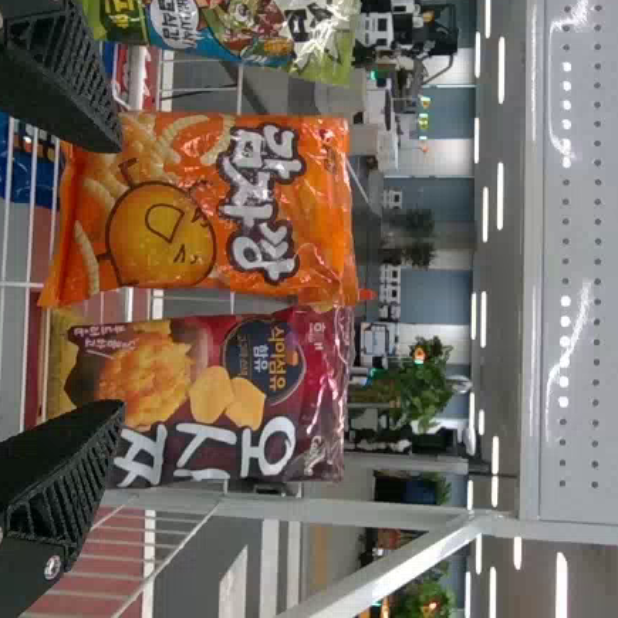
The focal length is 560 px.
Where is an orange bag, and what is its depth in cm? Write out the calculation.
Position in the image: (210, 199)
Edges: (61, 209), (349, 208)
Size in pixels = √((349 − 61)² + (209 − 208)²) = 288 px
Actual size ≈ 21.3 cm
Distance = focal length × actual size ÷ size in pixels = 560 × 21.3 ÷ 288 = 41.4 cm
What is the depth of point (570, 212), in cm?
44.7
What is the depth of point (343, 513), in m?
0.46
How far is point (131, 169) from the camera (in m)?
0.39
